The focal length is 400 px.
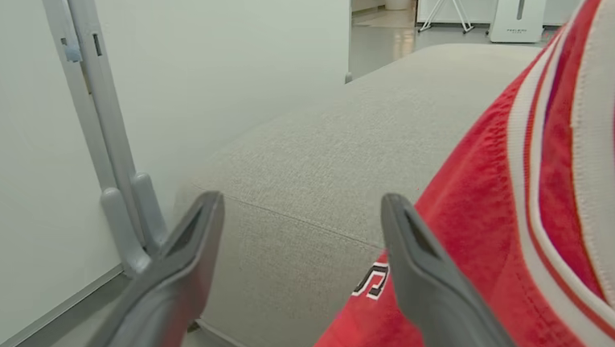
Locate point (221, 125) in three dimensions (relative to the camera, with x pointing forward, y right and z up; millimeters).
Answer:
(917, -200, 111)

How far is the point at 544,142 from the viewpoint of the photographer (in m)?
0.136

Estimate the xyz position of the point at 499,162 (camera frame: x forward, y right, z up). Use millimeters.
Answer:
(154, 74, 4)

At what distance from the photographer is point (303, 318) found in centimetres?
41.8

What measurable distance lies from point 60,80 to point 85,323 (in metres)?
0.438

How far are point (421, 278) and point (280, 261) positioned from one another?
0.354 meters

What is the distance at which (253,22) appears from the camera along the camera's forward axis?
94.4 cm

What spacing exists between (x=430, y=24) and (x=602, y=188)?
3.746 meters

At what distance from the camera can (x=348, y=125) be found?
570 millimetres

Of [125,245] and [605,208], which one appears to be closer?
[605,208]

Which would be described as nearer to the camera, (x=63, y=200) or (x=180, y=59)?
(x=63, y=200)

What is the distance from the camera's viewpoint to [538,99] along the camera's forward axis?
0.138 m

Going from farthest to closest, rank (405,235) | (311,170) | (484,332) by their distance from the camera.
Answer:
1. (311,170)
2. (405,235)
3. (484,332)

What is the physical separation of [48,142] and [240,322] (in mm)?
408

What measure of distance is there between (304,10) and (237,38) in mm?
300

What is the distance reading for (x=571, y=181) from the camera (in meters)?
0.128

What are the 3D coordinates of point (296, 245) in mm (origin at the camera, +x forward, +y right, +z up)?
(413, -11, -76)

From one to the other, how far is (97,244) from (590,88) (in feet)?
2.480

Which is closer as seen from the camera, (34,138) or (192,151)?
(34,138)

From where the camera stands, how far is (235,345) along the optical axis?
20.65 inches

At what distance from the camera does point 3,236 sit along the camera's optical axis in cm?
55.4

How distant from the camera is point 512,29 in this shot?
2651 millimetres

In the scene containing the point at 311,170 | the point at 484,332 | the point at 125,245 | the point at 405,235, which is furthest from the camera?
the point at 125,245
